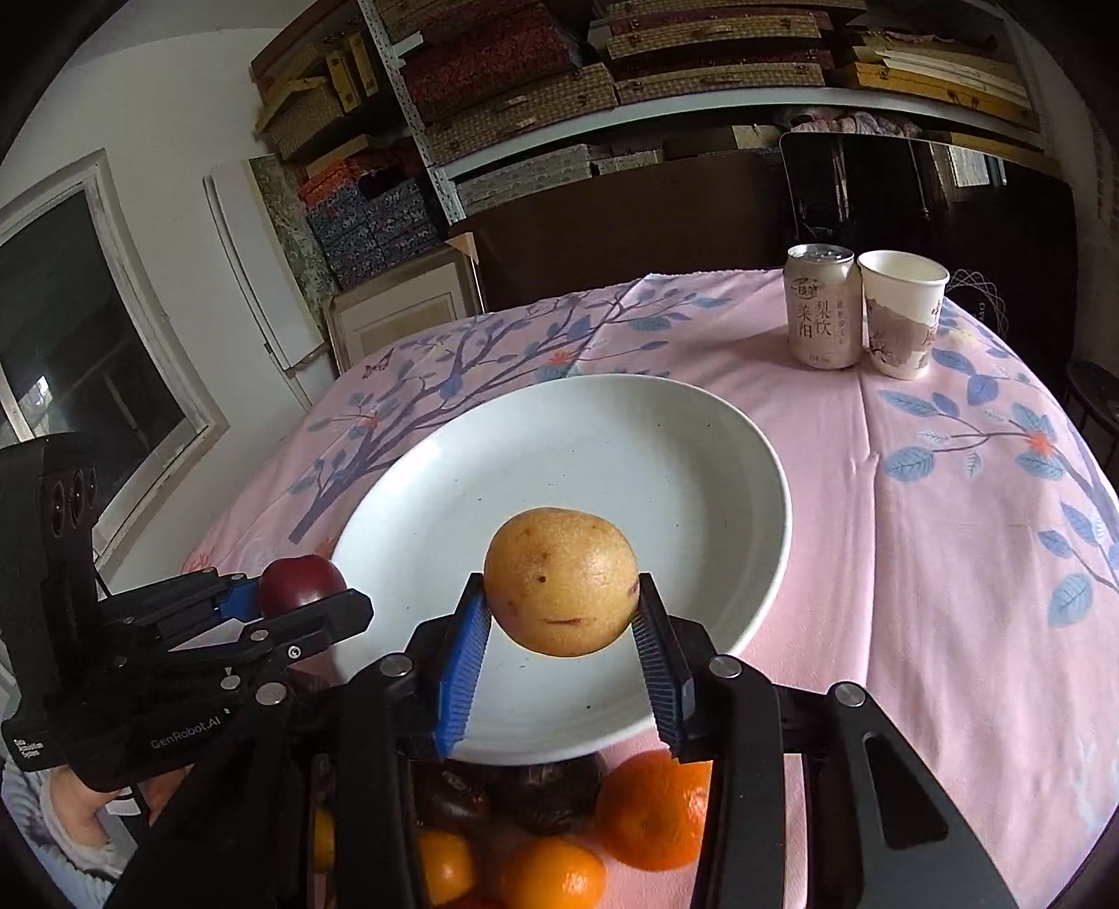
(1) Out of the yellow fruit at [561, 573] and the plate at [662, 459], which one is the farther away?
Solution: plate
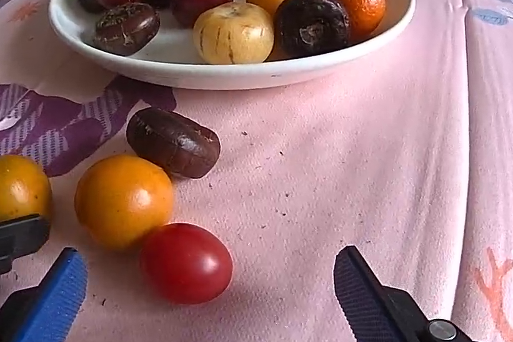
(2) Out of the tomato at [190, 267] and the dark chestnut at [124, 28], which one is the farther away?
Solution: dark chestnut
